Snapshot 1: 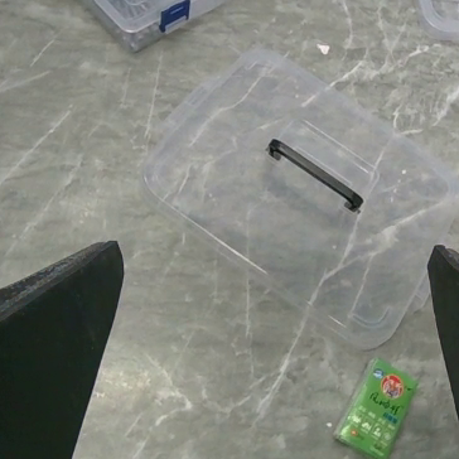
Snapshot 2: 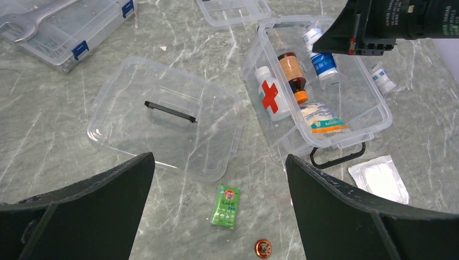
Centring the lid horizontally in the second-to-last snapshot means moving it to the left.
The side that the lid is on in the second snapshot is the left.
